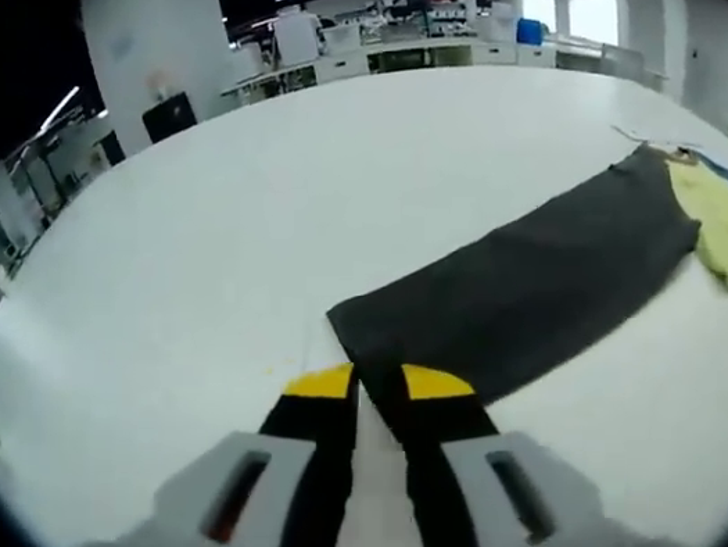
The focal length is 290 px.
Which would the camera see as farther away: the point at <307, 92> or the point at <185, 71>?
The point at <185, 71>.
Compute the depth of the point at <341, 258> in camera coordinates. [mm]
~210 mm.
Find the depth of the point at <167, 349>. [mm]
~178 mm.
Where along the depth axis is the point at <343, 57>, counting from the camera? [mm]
~1631 mm.
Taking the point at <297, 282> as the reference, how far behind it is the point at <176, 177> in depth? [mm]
~236 mm.
